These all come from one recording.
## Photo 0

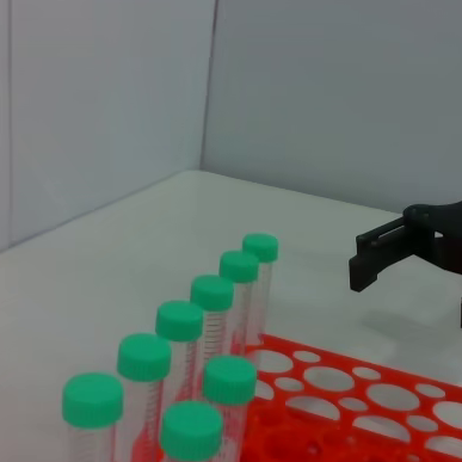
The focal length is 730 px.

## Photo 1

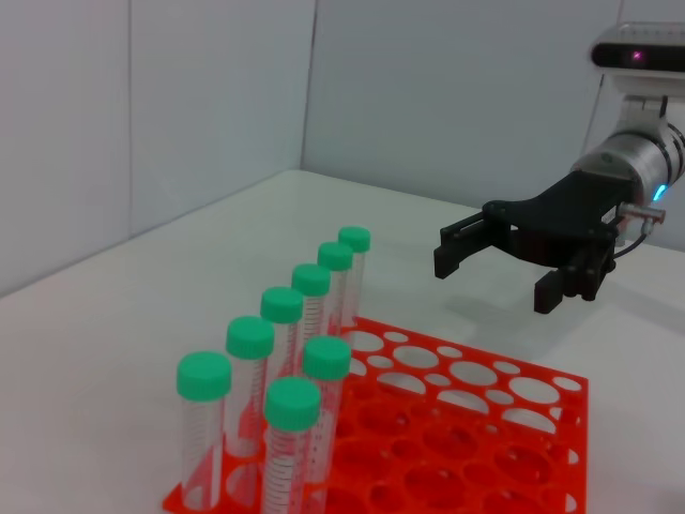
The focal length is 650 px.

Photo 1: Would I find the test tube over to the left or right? Left.
